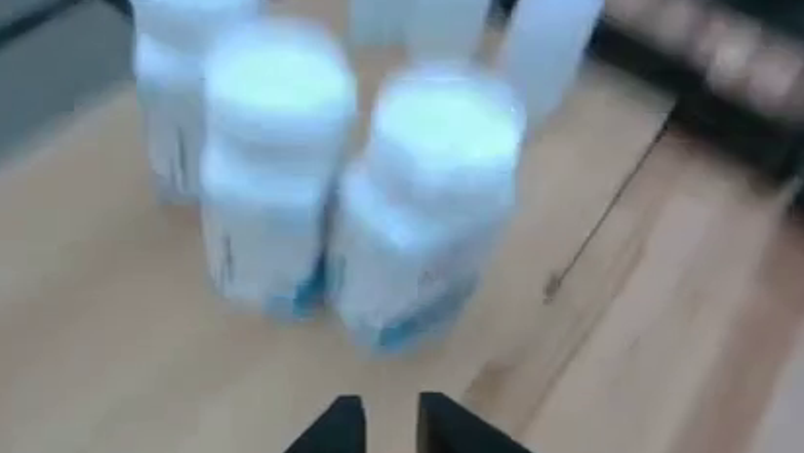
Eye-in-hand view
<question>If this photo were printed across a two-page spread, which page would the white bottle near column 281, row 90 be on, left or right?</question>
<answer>left</answer>
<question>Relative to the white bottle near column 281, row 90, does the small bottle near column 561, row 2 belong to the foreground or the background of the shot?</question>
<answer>the background</answer>
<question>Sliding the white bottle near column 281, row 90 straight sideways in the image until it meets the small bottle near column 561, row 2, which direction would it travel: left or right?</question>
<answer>right</answer>
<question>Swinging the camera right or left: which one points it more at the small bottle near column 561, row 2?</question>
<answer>right</answer>
